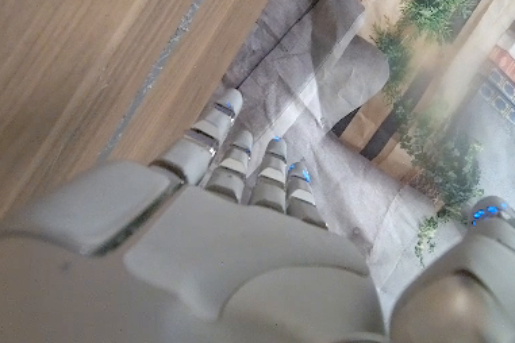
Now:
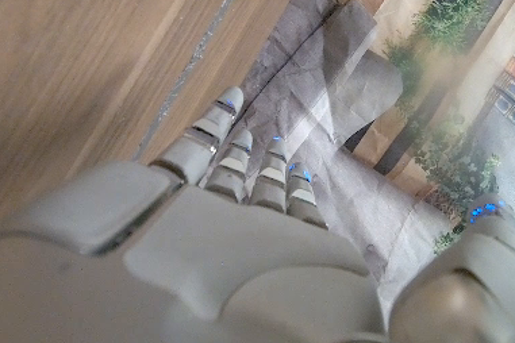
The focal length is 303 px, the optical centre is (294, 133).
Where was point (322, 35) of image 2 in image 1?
[310, 20]
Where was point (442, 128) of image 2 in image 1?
[427, 114]
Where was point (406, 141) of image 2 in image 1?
[392, 126]
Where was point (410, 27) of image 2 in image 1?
[397, 14]
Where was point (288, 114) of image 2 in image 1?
[276, 98]
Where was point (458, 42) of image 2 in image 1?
[444, 30]
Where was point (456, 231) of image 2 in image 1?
[439, 215]
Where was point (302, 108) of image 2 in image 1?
[290, 93]
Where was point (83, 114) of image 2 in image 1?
[63, 72]
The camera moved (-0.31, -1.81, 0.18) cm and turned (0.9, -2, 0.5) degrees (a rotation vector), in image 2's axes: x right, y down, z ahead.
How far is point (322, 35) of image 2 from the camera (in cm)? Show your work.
Same point in image 1: (310, 20)
Lens distortion: small, but non-square pixels can throw off triangulation
Estimated depth: about 56.7 cm
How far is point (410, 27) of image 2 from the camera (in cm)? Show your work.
Same point in image 1: (397, 14)
Lens distortion: small, but non-square pixels can throw off triangulation
Estimated depth: about 54.8 cm
